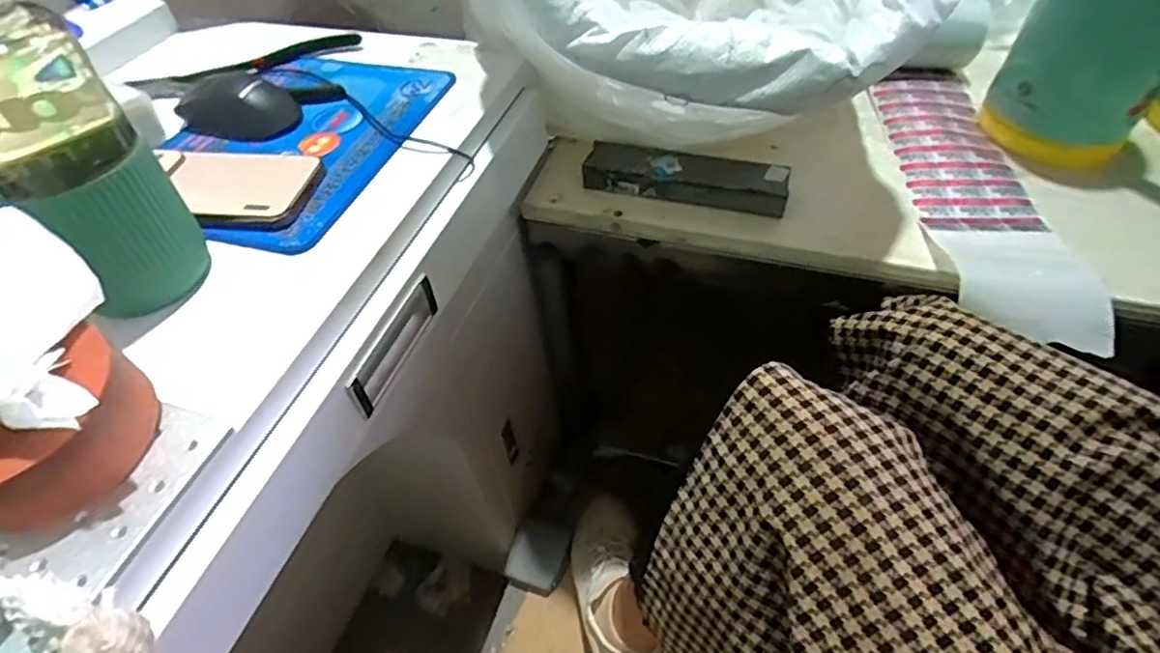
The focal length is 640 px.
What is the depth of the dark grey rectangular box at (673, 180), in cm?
63.4
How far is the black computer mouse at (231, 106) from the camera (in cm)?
56.0
